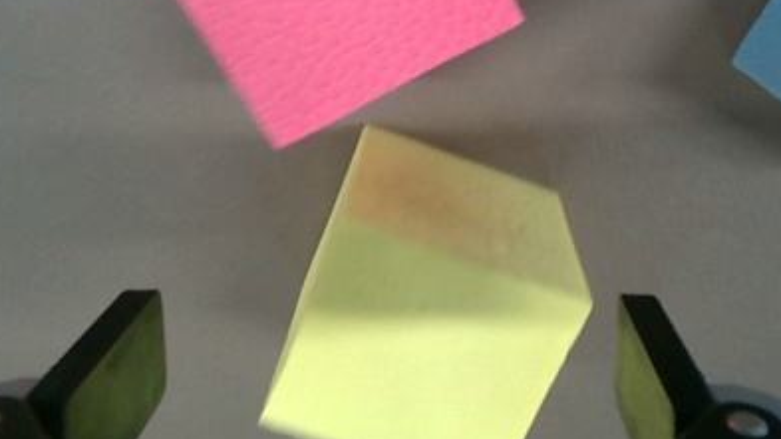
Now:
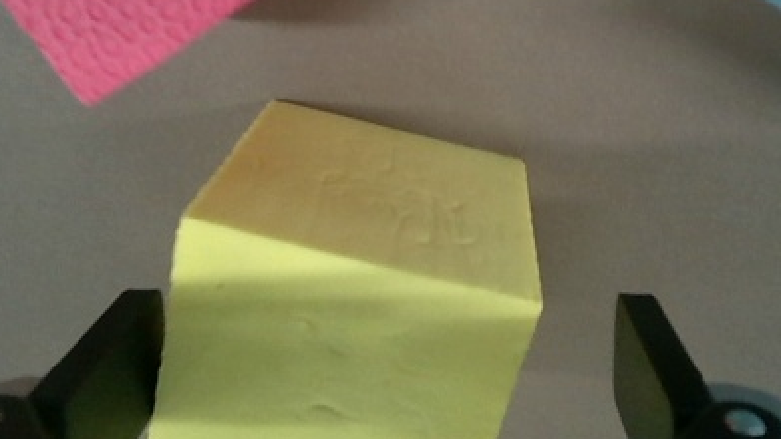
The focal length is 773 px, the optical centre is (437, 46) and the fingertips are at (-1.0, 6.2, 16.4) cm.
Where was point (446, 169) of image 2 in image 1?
[506, 195]
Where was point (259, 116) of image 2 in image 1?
[361, 137]
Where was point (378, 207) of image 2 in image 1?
[467, 222]
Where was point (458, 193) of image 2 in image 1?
[518, 215]
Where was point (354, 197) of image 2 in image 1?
[448, 212]
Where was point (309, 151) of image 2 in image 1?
[406, 172]
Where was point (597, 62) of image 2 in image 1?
[622, 115]
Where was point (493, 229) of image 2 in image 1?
[549, 246]
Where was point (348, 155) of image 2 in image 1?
[434, 177]
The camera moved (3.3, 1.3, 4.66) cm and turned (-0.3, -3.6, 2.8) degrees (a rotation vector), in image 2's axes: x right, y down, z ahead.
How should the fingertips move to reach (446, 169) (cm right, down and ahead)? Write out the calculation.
Same point in image 1: (506, 195)
Lens distortion: small
Without the rotation = (506, 195) rotated by (0.3, 3.6, -2.8) degrees = (562, 187)
Shift in x = 562 - 446 = 116 px
Pixels from centre = 562 - 437 = 125 px
Depth = (focal length * move right - pixels from centre * move ahead) / shift = (773 * 3.3 - 125 * 4.66) / 116 = (2550.9 - 582.5) / 116 = 1968.4 / 116 = 17.0 cm
Right of the camera = (x - centre x) * depth / focal length = (446 - 437) * 17.0 / 773 = 0.2 cm
Down from the camera = (y - centre y) * depth / focal length = (169 - 46) * 17.0 / 773 = 2.7 cm
From the fingertips = (right, down, depth) - fingertips = (0.2, 2.7, 17.0) - (-1.0, 6.2, 16.4) = (1.2, -3.5, 0.6) cm
Between the fingers? no
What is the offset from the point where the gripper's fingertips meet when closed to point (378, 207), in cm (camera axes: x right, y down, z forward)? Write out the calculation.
Same point in image 1: (467, 222)
Lens distortion: small
Without the rotation = (467, 222) rotated by (0.3, 3.6, -2.8) degrees = (524, 216)
Shift in x = 524 - 378 = 146 px
Pixels from centre = 524 - 437 = 87 px
Depth = (focal length * move right - pixels from centre * move ahead) / shift = (773 * 3.3 - 87 * 4.66) / 146 = (2550.9 - 405.42) / 146 = 2145.48 / 146 = 14.7 cm
Right of the camera = (x - centre x) * depth / focal length = (378 - 437) * 14.7 / 773 = -1.1 cm
Down from the camera = (y - centre y) * depth / focal length = (207 - 46) * 14.7 / 773 = 3.1 cm
From the fingertips = (right, down, depth) - fingertips = (-1.1, 3.1, 14.7) - (-1.0, 6.2, 16.4) = (-0.1, -3.1, -1.7) cm
Between the fingers? no
